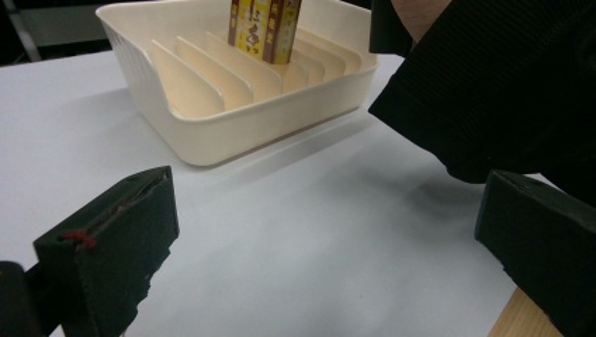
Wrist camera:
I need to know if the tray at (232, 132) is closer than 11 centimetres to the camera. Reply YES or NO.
NO.
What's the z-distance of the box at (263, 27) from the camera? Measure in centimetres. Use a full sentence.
The box at (263, 27) lies at roughly 26.2 centimetres from the camera.
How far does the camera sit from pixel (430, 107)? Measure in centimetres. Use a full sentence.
In this image, the depth of pixel (430, 107) is roughly 16.0 centimetres.
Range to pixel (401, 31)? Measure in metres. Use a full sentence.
The distance from the camera to pixel (401, 31) is 0.186 metres.
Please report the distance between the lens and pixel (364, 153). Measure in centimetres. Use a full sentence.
From the lens, pixel (364, 153) is about 28.0 centimetres away.
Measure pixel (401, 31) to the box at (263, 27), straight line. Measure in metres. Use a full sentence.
Pixel (401, 31) and the box at (263, 27) are 0.126 metres apart.
